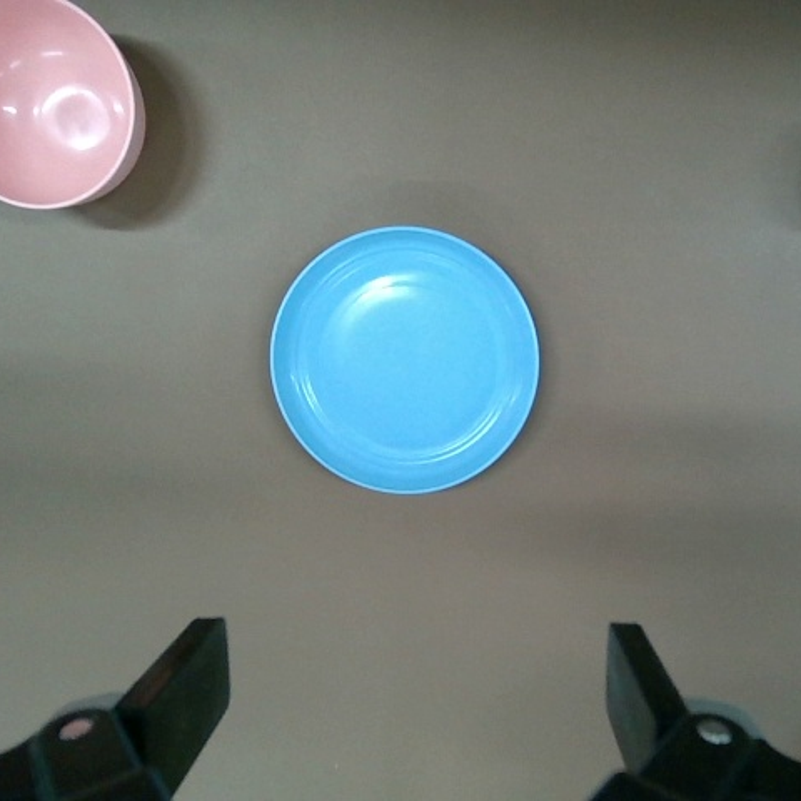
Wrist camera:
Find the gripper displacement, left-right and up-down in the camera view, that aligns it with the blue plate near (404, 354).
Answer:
left 1.3 inches, then up 2.3 inches
